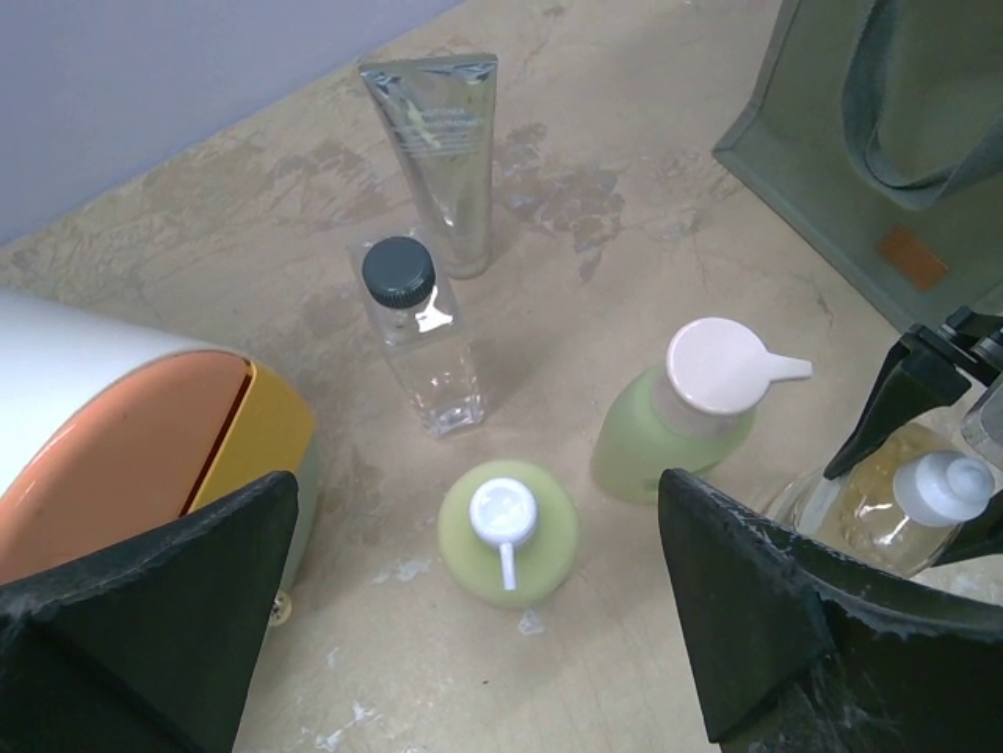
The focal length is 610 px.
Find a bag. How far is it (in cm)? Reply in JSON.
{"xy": [869, 132], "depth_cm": 36.2}
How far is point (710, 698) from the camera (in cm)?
11.2
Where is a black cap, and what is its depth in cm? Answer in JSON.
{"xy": [398, 273], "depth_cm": 30.3}
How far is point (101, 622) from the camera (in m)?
0.076
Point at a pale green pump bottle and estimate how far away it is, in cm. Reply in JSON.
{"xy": [684, 414], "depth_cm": 28.7}
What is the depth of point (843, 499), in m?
0.292
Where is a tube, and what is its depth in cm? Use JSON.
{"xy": [433, 101], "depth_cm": 34.9}
